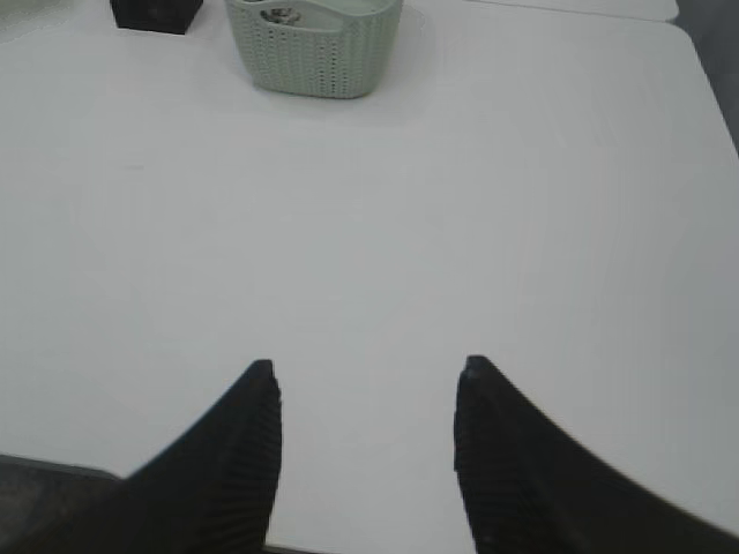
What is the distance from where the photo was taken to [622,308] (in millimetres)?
401

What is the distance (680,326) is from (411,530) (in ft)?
0.76

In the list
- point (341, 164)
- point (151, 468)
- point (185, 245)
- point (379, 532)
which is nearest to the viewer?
point (151, 468)

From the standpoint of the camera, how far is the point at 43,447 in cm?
32.6

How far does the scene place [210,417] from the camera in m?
0.09

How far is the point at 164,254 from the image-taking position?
16.25 inches

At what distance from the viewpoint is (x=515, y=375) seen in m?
0.37

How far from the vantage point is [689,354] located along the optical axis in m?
0.38

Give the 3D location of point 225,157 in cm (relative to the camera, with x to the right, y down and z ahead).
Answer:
(-12.3, -8.2, 47.9)

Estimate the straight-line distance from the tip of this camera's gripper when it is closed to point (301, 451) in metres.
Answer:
0.23

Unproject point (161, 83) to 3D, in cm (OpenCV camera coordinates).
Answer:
(-19.8, -16.1, 53.6)

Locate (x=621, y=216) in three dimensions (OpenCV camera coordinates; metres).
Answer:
(0.200, -0.031, 0.456)

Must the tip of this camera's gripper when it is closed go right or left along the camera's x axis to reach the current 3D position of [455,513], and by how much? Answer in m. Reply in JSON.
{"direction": "right", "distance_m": 0.047}

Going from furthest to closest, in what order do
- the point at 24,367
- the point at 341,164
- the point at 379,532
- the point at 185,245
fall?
the point at 341,164
the point at 185,245
the point at 24,367
the point at 379,532

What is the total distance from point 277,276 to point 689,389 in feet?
0.93

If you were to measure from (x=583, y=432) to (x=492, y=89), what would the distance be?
339 mm

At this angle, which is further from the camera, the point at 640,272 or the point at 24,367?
the point at 640,272

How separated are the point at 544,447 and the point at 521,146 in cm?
45.2

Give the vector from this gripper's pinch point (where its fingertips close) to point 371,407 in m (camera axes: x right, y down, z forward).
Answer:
(0.001, 0.068, 0.227)

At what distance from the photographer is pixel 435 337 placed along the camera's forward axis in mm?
381

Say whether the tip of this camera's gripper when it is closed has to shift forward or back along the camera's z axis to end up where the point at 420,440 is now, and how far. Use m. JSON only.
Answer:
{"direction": "forward", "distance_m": 0.217}

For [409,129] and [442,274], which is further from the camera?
[409,129]

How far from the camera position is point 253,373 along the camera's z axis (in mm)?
110

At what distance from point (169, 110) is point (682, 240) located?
1.460 feet

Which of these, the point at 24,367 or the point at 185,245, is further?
the point at 185,245

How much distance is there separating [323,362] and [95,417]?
13.8cm

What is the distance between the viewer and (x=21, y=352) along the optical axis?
36.0 cm
